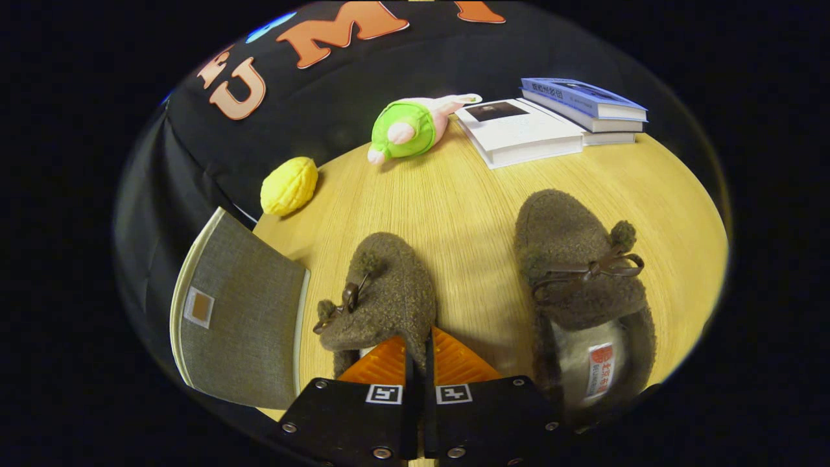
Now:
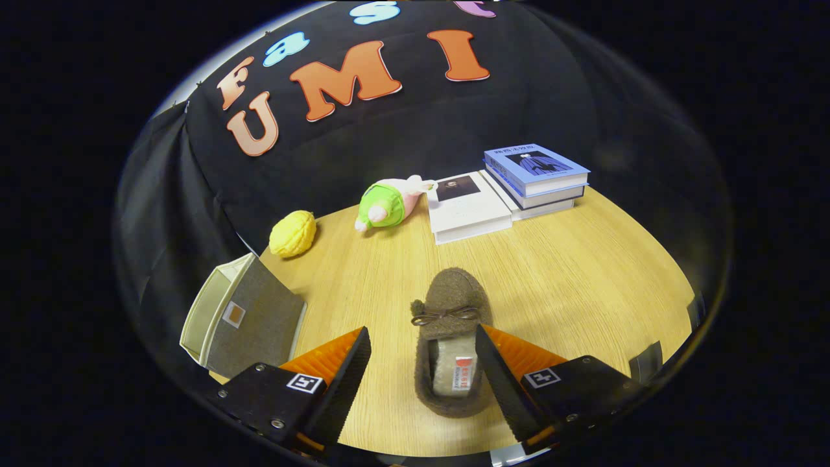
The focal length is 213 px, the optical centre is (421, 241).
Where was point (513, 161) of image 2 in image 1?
[564, 86]
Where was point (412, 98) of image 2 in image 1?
[422, 35]
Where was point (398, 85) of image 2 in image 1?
[405, 23]
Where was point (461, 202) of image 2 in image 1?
[511, 121]
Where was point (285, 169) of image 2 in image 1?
[277, 121]
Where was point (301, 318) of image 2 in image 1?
[303, 293]
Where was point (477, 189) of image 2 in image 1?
[525, 112]
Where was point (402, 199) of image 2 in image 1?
[431, 117]
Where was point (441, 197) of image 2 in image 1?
[480, 118]
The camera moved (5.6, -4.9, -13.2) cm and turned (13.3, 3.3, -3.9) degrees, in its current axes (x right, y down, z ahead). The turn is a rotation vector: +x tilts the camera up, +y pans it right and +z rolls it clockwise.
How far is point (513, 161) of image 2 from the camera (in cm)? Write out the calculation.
Match in image 1: (564, 86)
Lens distortion: too large to triangulate
Depth ~ 42.4 cm
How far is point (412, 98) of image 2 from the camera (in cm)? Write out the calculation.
Match in image 1: (422, 35)
Lens distortion: too large to triangulate
Depth ~ 55.3 cm
